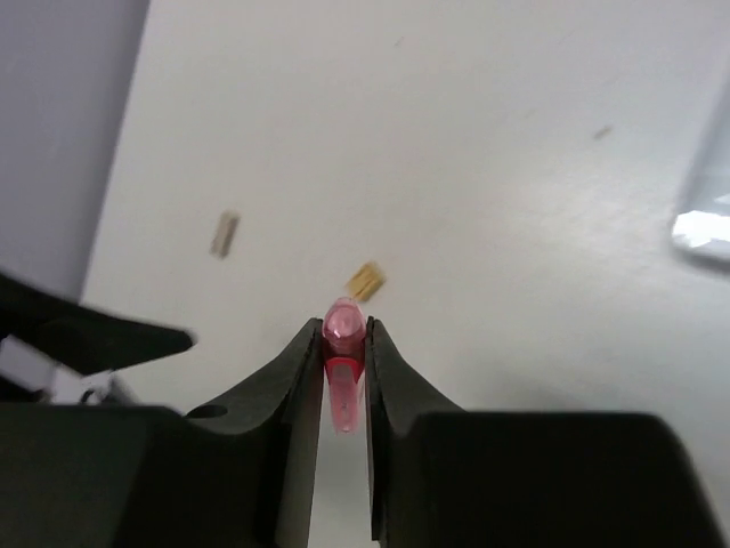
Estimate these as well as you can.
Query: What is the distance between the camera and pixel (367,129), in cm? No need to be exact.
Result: 43 centimetres
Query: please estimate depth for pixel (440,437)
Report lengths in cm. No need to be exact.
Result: 3 centimetres
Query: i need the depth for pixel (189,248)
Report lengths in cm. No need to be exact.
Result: 59 centimetres
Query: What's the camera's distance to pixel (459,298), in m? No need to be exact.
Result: 0.37 metres
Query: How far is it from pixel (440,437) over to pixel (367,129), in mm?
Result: 427 millimetres
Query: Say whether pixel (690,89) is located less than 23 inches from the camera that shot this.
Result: yes
